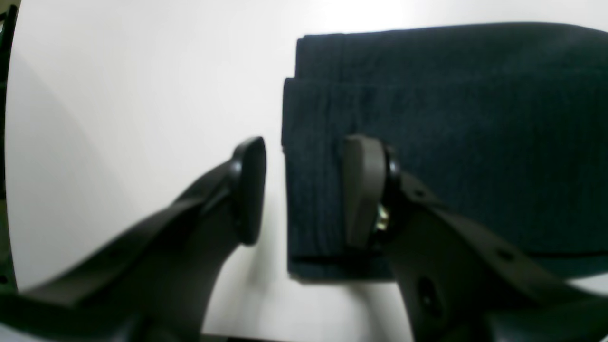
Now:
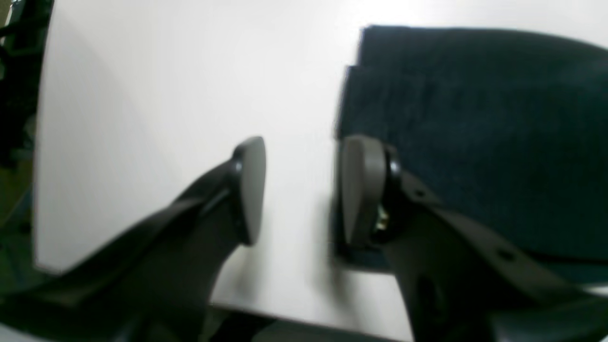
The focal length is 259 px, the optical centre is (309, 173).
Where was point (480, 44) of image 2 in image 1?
[413, 44]
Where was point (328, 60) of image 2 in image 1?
[269, 75]
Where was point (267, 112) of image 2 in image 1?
[216, 132]
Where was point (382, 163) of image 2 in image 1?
on the gripper
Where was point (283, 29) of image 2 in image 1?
[223, 48]
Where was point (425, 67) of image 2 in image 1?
[362, 72]
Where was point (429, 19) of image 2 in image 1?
[362, 25]
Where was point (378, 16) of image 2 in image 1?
[312, 27]
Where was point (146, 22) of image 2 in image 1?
[93, 54]
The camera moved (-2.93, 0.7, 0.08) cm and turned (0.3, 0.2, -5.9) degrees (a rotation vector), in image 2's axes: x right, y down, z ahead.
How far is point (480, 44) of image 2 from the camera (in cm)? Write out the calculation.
In image 1: (413, 44)
Lens distortion: small
Corrected for the turn = (413, 44) rotated by (-0.3, -0.2, 5.9) degrees = (424, 57)
Parallax in x = 424 - 480 = -56 px
Pixels from centre = 424 - 309 = 115 px
Depth = (focal length * move right - pixels from centre * move ahead) / parallax = (259 * (-2.93) - 115 * 0.08) / (-56) = (-758.87 - 9.2) / (-56) = -768.07 / (-56) = 13.7 cm
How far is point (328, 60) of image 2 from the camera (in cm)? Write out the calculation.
In image 1: (269, 75)
Lens distortion: small
Corrected for the turn = (269, 75) rotated by (-0.3, -0.2, 5.9) degrees = (278, 73)
Parallax in x = 278 - 328 = -50 px
Pixels from centre = 278 - 309 = -31 px
Depth = (focal length * move right - pixels from centre * move ahead) / parallax = (259 * (-2.93) - (-31) * 0.08) / (-50) = (-758.87 - (-2.48)) / (-50) = -756.39 / (-50) = 15.1 cm
